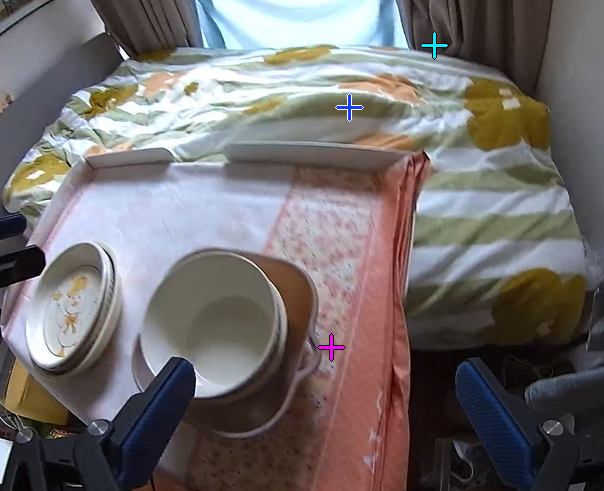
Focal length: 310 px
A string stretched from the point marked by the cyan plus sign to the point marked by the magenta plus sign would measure 134 cm.
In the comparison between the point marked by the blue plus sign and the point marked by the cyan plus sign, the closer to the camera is the point marked by the blue plus sign.
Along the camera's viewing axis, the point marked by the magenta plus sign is 27 cm out.
